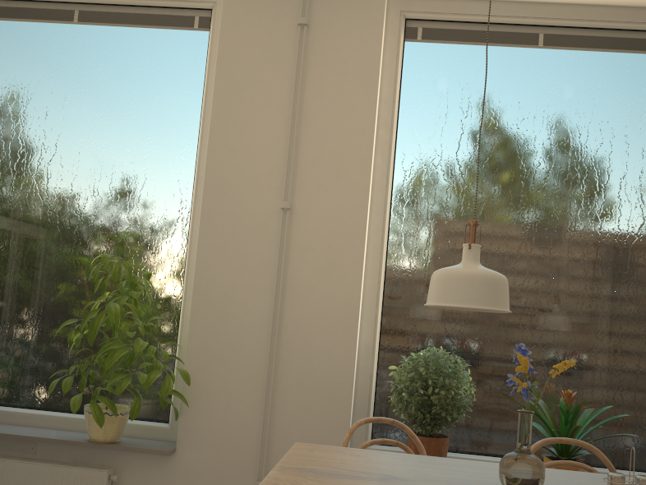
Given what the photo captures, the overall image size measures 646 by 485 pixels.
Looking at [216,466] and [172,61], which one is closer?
[216,466]

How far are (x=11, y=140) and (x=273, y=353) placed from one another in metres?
1.74

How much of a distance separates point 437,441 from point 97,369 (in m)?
1.66

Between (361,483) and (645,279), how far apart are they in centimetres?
208

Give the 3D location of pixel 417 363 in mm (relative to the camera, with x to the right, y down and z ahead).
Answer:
(402, 517, 3093)

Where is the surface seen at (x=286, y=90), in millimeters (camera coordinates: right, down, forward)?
(-170, -706, 3418)

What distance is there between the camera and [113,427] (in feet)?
10.6

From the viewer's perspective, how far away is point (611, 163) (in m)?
3.40

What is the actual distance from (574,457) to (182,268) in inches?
78.3

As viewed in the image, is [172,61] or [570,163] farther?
[172,61]

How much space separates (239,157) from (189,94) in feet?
1.64

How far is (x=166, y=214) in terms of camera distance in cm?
359

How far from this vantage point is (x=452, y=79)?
3.52 meters

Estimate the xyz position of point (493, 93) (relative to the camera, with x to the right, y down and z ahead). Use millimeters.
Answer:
(817, -714, 3495)

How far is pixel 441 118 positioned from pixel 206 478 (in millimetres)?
1998

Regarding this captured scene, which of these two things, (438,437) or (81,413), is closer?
(438,437)

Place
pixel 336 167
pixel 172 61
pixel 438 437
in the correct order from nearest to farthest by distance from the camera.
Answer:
pixel 438 437, pixel 336 167, pixel 172 61

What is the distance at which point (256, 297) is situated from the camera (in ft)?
10.9

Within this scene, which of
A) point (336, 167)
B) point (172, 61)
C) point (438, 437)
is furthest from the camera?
point (172, 61)

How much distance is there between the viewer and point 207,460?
10.7ft

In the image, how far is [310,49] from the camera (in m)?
3.43

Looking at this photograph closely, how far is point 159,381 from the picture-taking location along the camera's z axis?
138 inches

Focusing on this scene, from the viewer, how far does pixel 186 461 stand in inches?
129
